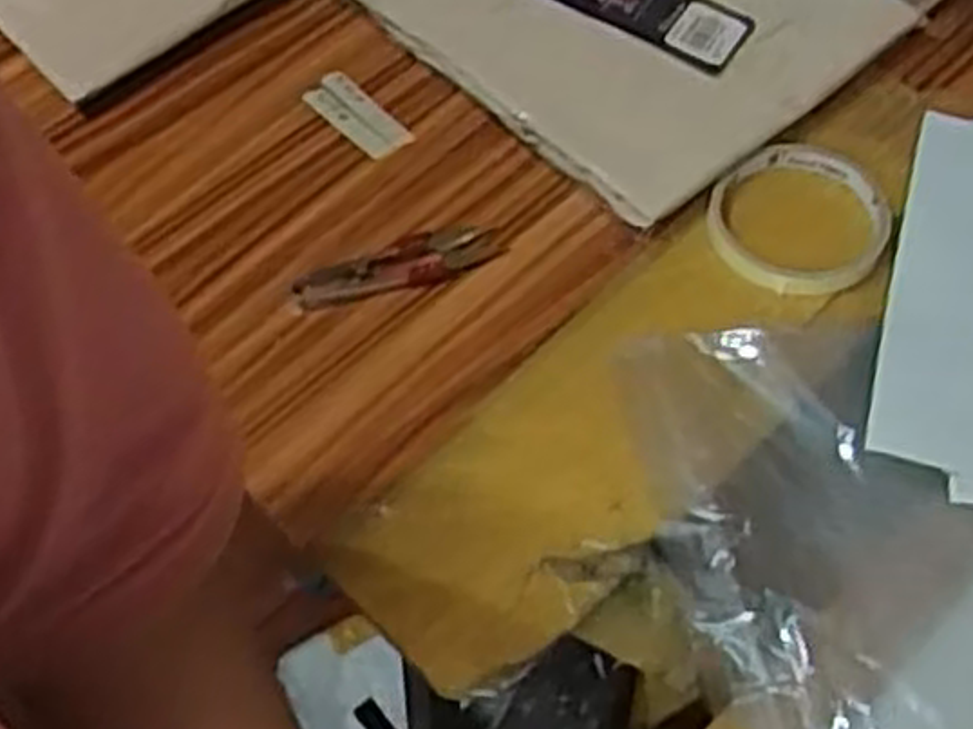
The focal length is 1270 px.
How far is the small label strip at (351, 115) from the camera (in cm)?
66.9
